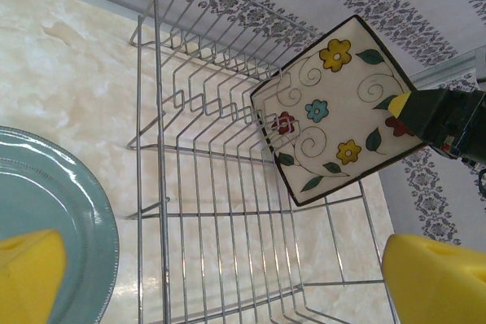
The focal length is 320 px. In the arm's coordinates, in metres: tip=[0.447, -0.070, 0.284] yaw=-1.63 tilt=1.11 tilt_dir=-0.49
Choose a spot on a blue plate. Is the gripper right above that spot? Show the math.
Blue plate: pixel (27, 186)
Where the gripper would land: (21, 281)
Offset right in the picture ~ -0.019 m
Offset up in the picture ~ 0.078 m
Picture right, in the arm's axes = (cos(yaw), sin(yaw)) = (cos(-1.63), sin(-1.63)) = (-0.059, -0.998)
Picture up, in the arm's axes = (-sin(yaw), cos(yaw)) = (0.998, -0.059)
Move = offset right * picture right + offset up * picture up = -0.019 * (-0.059, -0.998) + 0.078 * (0.998, -0.059) = (0.079, 0.014) m
Goal = tip + move = (0.447, -0.070) + (0.079, 0.014) = (0.526, -0.056) m
Distance to move = sqrt(0.079**2 + 0.014**2) = 0.080 m
Lined up (within 0.02 m)? 0.080 >= 0.02, so no
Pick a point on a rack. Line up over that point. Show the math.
Rack: pixel (219, 212)
Where the gripper would land: (21, 281)
Offset right in the picture ~ 0.216 m
Offset up in the picture ~ 0.096 m
Picture right, in the arm's axes = (cos(yaw), sin(yaw)) = (cos(-1.63), sin(-1.63)) = (-0.059, -0.998)
Picture up, in the arm's axes = (-sin(yaw), cos(yaw)) = (0.998, -0.059)
Move = offset right * picture right + offset up * picture up = 0.216 * (-0.059, -0.998) + 0.096 * (0.998, -0.059) = (0.083, -0.221) m
Goal = tip + move = (0.447, -0.070) + (0.083, -0.221) = (0.530, -0.291) m
Distance to move = sqrt(0.083**2 + (-0.221)**2) = 0.236 m
Lined up before moving (within 0.02 m)? 0.236 >= 0.02, so no
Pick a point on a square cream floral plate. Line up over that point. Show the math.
Square cream floral plate: pixel (333, 134)
Where the gripper would land: (21, 281)
Offset right in the picture ~ 0.317 m
Offset up in the picture ~ 0.199 m
Picture right, in the arm's axes = (cos(yaw), sin(yaw)) = (cos(-1.63), sin(-1.63)) = (-0.059, -0.998)
Picture up, in the arm's axes = (-sin(yaw), cos(yaw)) = (0.998, -0.059)
Move = offset right * picture right + offset up * picture up = 0.317 * (-0.059, -0.998) + 0.199 * (0.998, -0.059) = (0.180, -0.328) m
Goal = tip + move = (0.447, -0.070) + (0.180, -0.328) = (0.627, -0.398) m
Distance to move = sqrt(0.180**2 + (-0.328)**2) = 0.374 m
Lined up before moving (within 0.02 m)? 0.374 >= 0.02, so no
